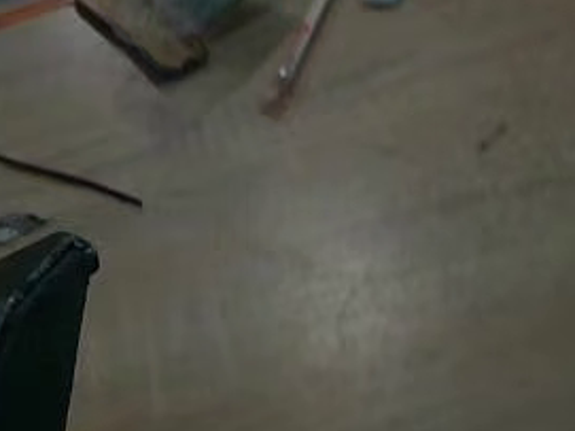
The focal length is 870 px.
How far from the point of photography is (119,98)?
18.20 inches

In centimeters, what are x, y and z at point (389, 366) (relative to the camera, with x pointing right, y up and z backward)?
(3.4, -4.9, -29.0)

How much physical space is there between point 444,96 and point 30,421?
1.105 ft

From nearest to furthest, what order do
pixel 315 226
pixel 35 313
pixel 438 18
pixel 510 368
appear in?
pixel 35 313, pixel 510 368, pixel 315 226, pixel 438 18

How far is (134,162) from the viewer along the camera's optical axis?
413 millimetres

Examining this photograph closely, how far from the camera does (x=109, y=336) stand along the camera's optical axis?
328 millimetres

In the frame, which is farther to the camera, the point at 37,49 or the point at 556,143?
the point at 37,49

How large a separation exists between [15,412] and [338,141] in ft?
1.039

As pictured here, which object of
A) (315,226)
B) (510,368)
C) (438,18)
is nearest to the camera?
(510,368)

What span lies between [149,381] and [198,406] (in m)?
0.023

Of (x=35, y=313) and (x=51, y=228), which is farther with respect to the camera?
(x=51, y=228)

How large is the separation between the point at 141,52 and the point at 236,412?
245mm

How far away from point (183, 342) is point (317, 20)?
0.223 m

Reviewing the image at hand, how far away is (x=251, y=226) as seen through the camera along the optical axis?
360 millimetres

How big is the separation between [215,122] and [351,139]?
0.074 metres

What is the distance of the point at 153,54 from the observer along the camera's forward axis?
460 millimetres

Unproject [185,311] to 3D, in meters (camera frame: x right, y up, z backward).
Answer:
(-0.038, -0.035, -0.330)

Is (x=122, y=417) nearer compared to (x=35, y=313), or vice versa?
(x=35, y=313)

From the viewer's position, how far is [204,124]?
0.427m

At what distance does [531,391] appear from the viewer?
0.892 ft

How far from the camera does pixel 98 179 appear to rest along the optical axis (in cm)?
41.0

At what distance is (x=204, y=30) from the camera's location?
50.1 cm

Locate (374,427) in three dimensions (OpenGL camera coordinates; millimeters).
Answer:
(27, -65, -274)
